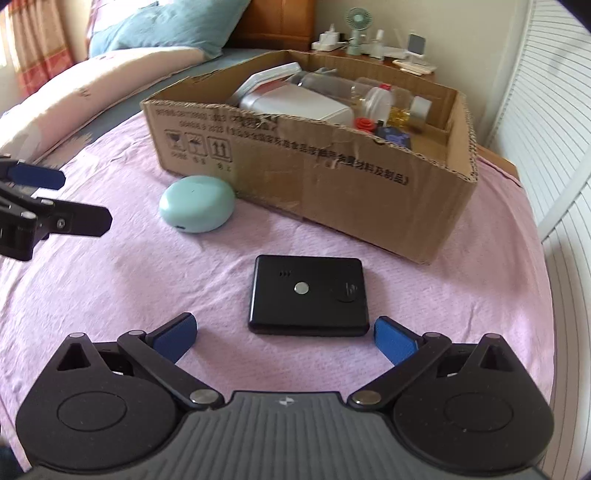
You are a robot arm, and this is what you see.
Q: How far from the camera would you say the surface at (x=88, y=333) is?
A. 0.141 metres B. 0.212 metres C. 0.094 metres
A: A
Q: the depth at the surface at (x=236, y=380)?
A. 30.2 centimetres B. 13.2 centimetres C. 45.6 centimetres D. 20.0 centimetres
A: B
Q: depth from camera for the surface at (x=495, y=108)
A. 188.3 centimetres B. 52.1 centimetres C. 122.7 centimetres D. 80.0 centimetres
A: D
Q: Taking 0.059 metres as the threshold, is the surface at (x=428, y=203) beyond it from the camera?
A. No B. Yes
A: B
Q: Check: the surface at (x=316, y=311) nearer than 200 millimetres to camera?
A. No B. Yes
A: B
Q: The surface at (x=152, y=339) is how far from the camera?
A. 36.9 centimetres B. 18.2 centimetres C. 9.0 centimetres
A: C
